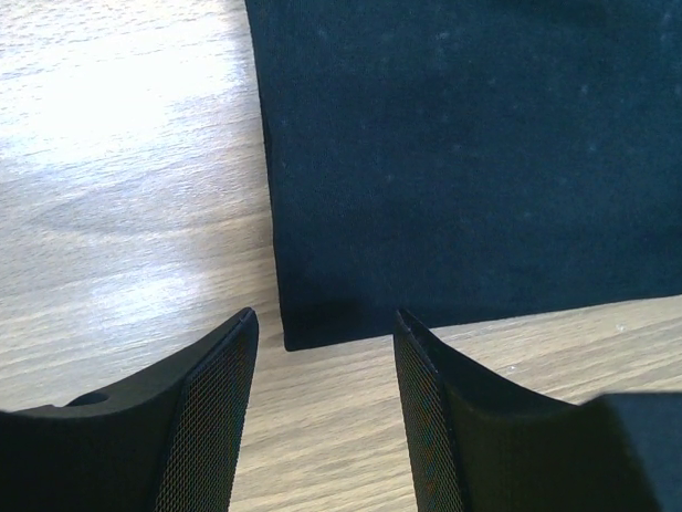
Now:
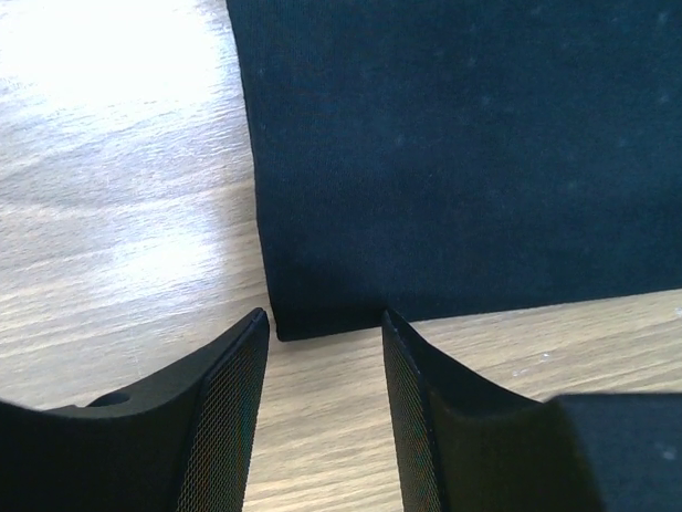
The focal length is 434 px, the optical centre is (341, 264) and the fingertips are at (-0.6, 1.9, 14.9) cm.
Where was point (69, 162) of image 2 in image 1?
[110, 195]
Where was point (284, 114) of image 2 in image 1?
[301, 155]
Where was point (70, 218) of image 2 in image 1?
[105, 243]
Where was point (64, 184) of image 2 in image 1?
[104, 213]
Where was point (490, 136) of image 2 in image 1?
[461, 175]
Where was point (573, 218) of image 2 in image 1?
[529, 241]
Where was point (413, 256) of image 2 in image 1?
[402, 272]
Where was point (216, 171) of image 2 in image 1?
[235, 205]
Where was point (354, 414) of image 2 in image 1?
[346, 425]
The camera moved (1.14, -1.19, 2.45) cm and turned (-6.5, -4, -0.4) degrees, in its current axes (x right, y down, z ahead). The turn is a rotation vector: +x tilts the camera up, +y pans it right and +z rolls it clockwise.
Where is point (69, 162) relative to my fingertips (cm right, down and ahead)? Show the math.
Same point in image 1: (110, 195)
Lens distortion: small
With the camera's turn undone = (110, 195) rotated by (6.5, 4, 0.4) degrees = (143, 145)
Parallax in x = 143 - 69 = 74 px
Pixels from centre = 143 - 341 = -198 px
Depth = (focal length · move right - pixels from centre · move ahead) / parallax = (434 · 1.14 - (-198) · 2.45) / 74 = (494.76 - (-485.1)) / 74 = 979.86 / 74 = 13.2 cm
Right of the camera = (x - centre x) · depth / focal length = (69 - 341) · 13.2 / 434 = -8.3 cm
Down from the camera = (y - centre y) · depth / focal length = (162 - 264) · 13.2 / 434 = -3.1 cm
Offset = (right, down, depth) - fingertips = (-8.3, -3.1, 13.2) - (-0.6, 1.9, 14.9) = (-7.7, -5.0, -1.7) cm
Would the fingertips close on that exact spot? no
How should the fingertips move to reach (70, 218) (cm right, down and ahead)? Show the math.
Same point in image 1: (105, 243)
Lens distortion: small
With the camera's turn undone = (105, 243) rotated by (6.5, 4, 0.4) degrees = (141, 193)
Parallax in x = 141 - 70 = 71 px
Pixels from centre = 141 - 341 = -200 px
Depth = (focal length · move right - pixels from centre · move ahead) / parallax = (434 · 1.14 - (-200) · 2.45) / 71 = (494.76 - (-490)) / 71 = 984.76 / 71 = 13.9 cm
Right of the camera = (x - centre x) · depth / focal length = (70 - 341) · 13.9 / 434 = -8.7 cm
Down from the camera = (y - centre y) · depth / focal length = (218 - 264) · 13.9 / 434 = -1.5 cm
Offset = (right, down, depth) - fingertips = (-8.7, -1.5, 13.9) - (-0.6, 1.9, 14.9) = (-8.1, -3.4, -1.0) cm
Would the fingertips close on that exact spot? no
